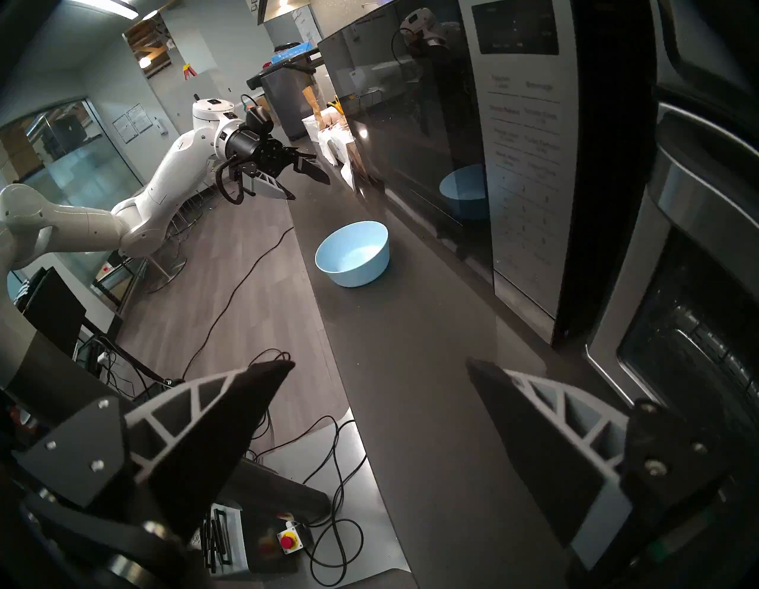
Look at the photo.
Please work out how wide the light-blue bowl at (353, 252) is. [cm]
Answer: Approx. 11.7 centimetres
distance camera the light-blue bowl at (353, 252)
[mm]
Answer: Approx. 493 millimetres
